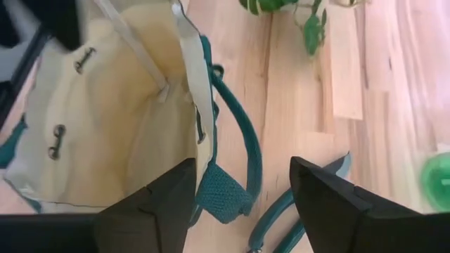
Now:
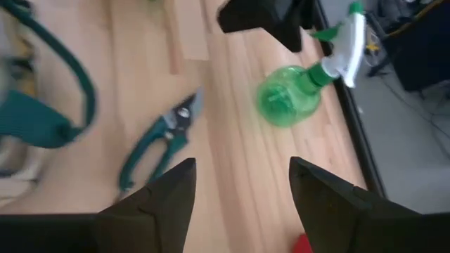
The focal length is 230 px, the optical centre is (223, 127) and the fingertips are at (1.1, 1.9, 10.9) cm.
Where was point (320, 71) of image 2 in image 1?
out of view
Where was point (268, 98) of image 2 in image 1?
[440, 180]
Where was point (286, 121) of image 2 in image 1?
out of view
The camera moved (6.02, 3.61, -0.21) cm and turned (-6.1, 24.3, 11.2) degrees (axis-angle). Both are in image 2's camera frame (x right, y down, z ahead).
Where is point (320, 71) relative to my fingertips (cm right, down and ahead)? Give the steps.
Match in image 1: out of view, so can't triangulate
Depth ~ 28.1 cm
Right of the camera ~ 12.0 cm
Down from the camera ~ -7.0 cm
From the fingertips = (right, down, depth) - fingertips = (12.0, -7.0, 28.1) - (1.1, 1.9, 10.9) = (10.9, -8.9, 17.2) cm
Between the fingers? no
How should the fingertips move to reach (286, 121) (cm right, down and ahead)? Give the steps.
Match in image 1: out of view, so can't triangulate
Depth ~ 34.9 cm
Right of the camera = (x - centre x) * depth / focal length = (286 - 223) * 34.9 / 230 = 9.6 cm
Down from the camera = (y - centre y) * depth / focal length = (121 - 127) * 34.9 / 230 = -0.9 cm
From the fingertips = (right, down, depth) - fingertips = (9.6, -0.9, 34.9) - (1.1, 1.9, 10.9) = (8.5, -2.8, 24.0) cm
Between the fingers? no
